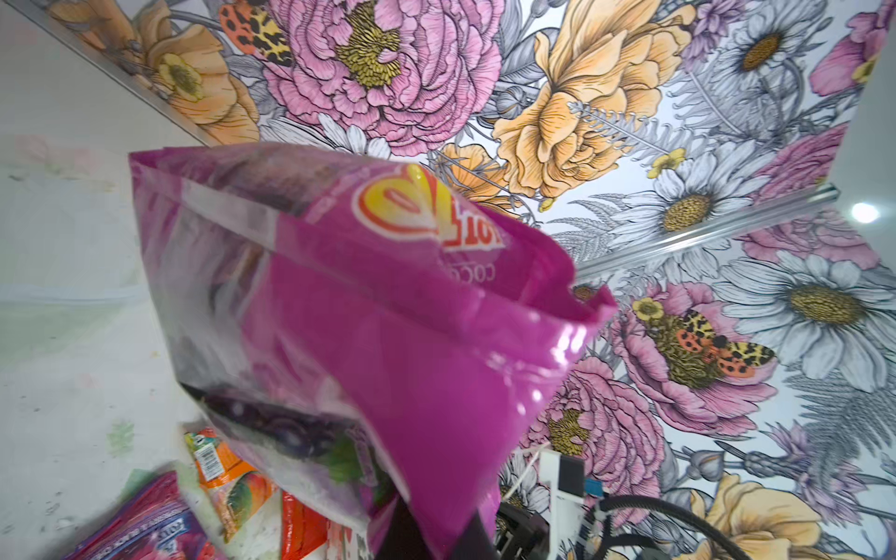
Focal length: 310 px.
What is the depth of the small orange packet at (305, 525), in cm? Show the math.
Physical size ≈ 7.0 cm
Edges: (282, 525), (328, 526)
Apparent size = √((328 − 282)² + (526 − 525)²) = 46 px
Distance = focal length × physical size / apparent size = 310 × 7.0 / 46 = 47.2 cm
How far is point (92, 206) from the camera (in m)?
0.369
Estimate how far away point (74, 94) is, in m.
0.386
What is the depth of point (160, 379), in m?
0.375
